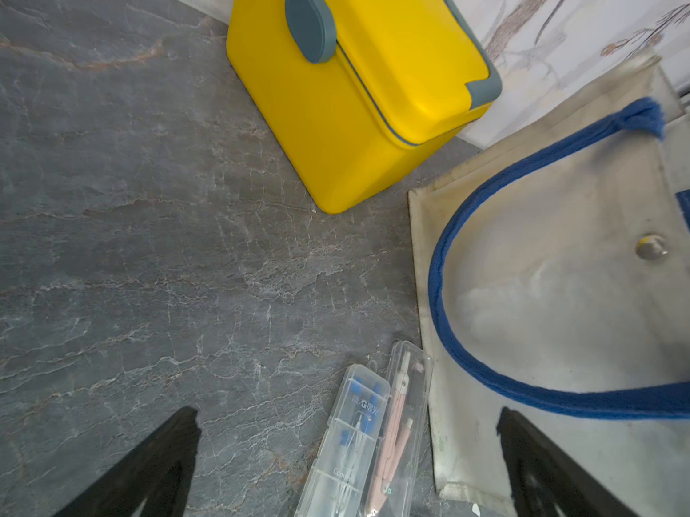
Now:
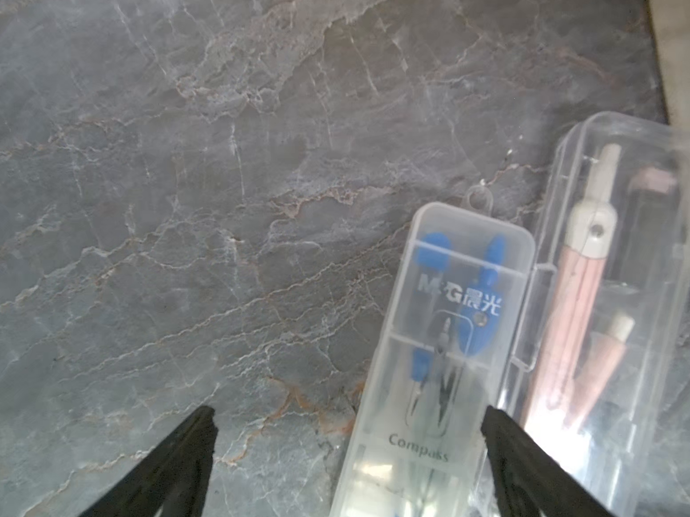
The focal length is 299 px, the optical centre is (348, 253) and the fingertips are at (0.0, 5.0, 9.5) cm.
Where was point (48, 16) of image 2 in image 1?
[175, 214]
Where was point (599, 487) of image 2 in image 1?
[398, 506]
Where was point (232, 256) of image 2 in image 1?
[257, 375]
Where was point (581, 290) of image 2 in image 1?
[398, 407]
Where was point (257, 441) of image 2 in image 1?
[252, 492]
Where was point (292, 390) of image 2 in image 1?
[277, 457]
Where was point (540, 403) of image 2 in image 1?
[383, 457]
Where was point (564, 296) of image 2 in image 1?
[393, 409]
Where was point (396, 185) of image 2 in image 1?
[337, 351]
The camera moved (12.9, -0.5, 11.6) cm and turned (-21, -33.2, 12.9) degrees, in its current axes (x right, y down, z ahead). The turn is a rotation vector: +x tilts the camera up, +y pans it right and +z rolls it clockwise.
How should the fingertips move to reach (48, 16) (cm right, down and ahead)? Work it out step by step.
In image 1: (175, 214)
Lens distortion: small
With the camera's turn undone = (175, 214) rotated by (21, 33.2, -12.9) degrees = (342, 125)
Parallax in x = 342 - 48 = 294 px
Pixels from centre = 342 - 348 = -6 px
Depth = (focal length · move right - pixels from centre · move ahead) / parallax = (299 · 12.9 - (-6) · 11.6) / 294 = (3857.1 - (-69.6)) / 294 = 3926.7 / 294 = 13.4 cm
Right of the camera ≈ -13.5 cm
Down from the camera ≈ -10.0 cm
Offset = (right, down, depth) - fingertips = (-13.5, -10.0, 13.4) - (0.0, 5.0, 9.5) = (-13.5, -15.0, 3.9) cm
Would closing now pinch that exact spot? no
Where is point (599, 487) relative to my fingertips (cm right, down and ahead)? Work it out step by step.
In image 1: (398, 506)
Lens distortion: small, but non-square pixels can throw off triangulation
Estimated depth ≈ 10.9 cm
Right of the camera ≈ 9.2 cm
Down from the camera ≈ 8.1 cm
Offset = (right, down, depth) - fingertips = (9.2, 8.1, 10.9) - (0.0, 5.0, 9.5) = (9.2, 3.1, 1.4) cm
Would closing now pinch that exact spot? no
